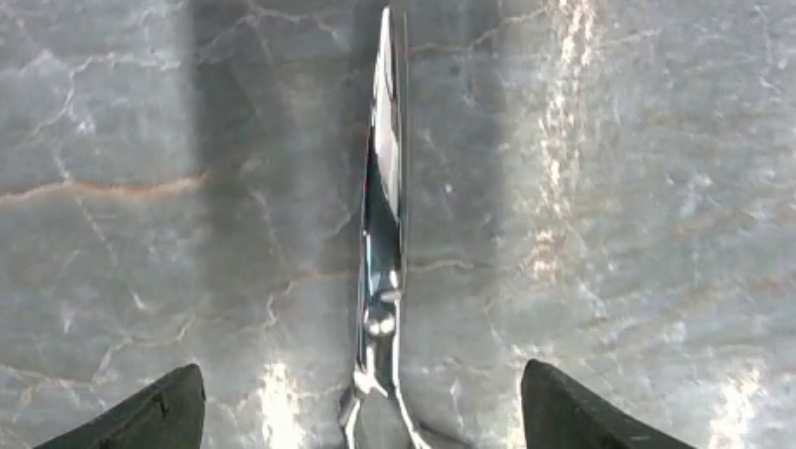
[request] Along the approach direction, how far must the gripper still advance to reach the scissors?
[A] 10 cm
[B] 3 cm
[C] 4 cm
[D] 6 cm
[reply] B
